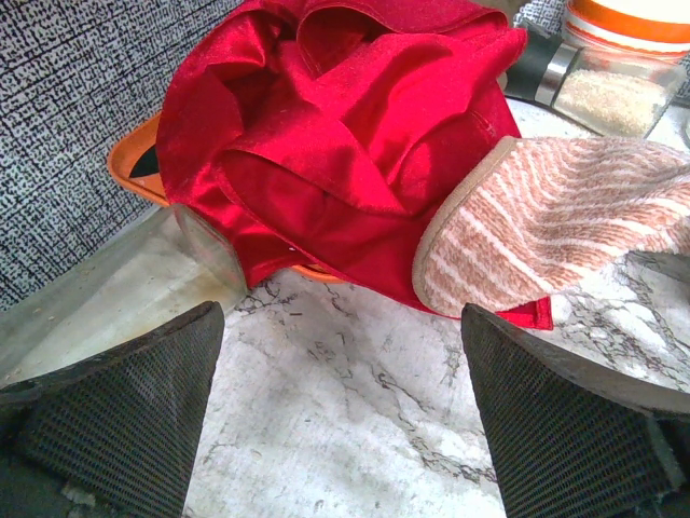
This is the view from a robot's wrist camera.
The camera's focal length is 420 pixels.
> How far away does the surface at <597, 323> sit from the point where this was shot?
9.8 in
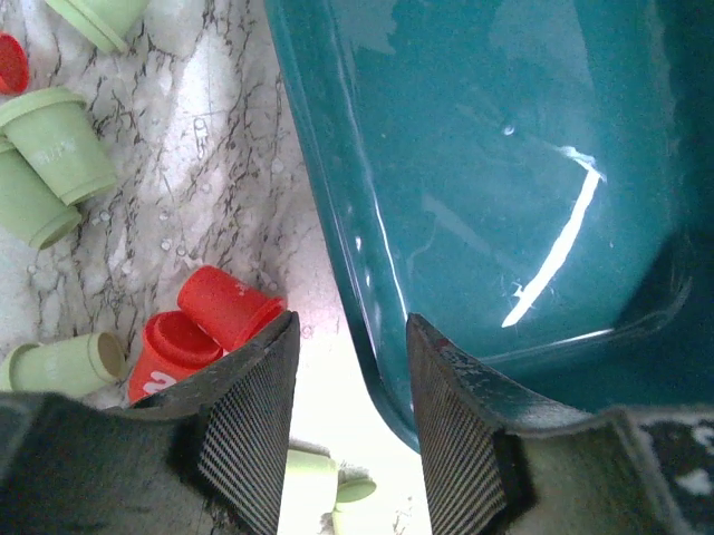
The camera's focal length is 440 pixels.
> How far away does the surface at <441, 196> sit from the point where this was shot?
7.8 in
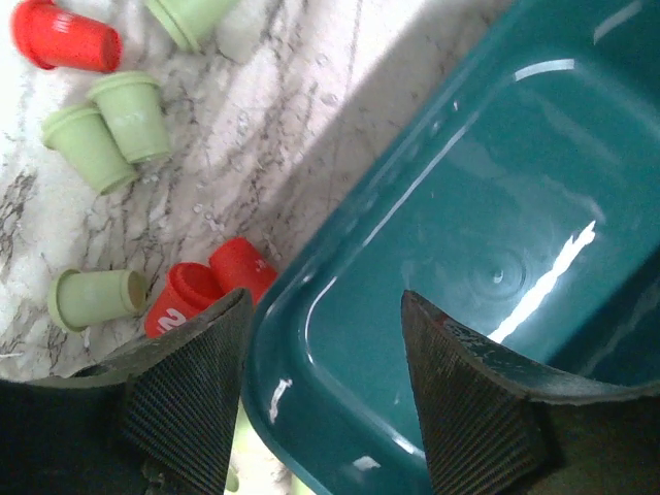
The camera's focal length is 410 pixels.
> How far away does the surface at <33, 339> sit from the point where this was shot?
10.0 in
